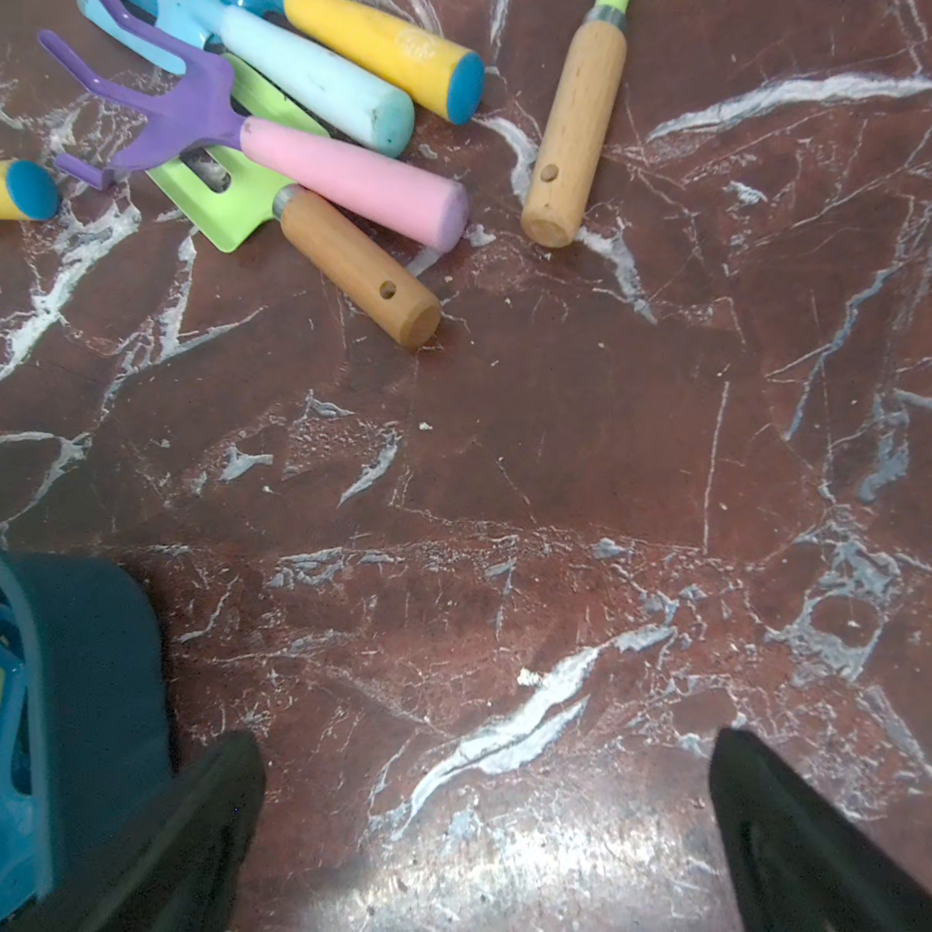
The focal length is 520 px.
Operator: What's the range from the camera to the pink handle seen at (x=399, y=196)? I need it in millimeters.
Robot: 210 mm
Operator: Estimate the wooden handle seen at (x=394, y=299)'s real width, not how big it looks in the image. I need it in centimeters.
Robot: 2.2 cm
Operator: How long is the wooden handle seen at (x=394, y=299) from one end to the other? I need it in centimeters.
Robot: 9.0 cm
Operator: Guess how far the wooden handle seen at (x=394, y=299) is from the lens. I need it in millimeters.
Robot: 202 mm
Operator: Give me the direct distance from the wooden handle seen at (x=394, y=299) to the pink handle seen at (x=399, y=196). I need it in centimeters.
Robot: 4.2 cm
